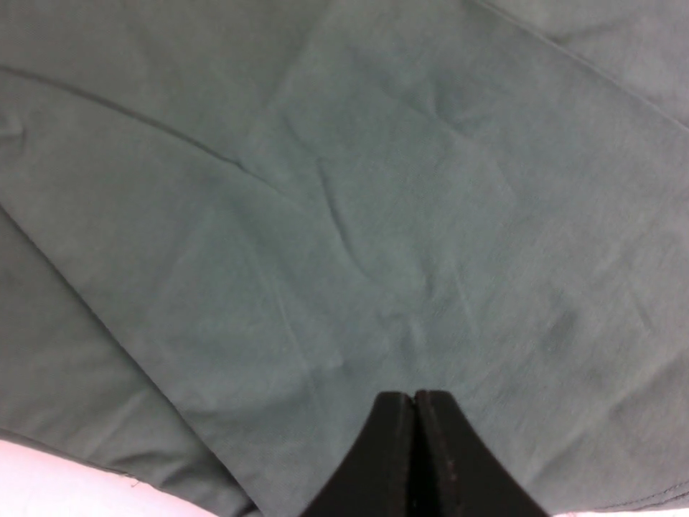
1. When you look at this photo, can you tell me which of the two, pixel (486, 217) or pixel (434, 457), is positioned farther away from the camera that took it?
Pixel (486, 217).
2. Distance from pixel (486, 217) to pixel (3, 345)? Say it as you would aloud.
Seven inches.
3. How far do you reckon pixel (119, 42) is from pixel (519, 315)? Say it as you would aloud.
Seven inches.
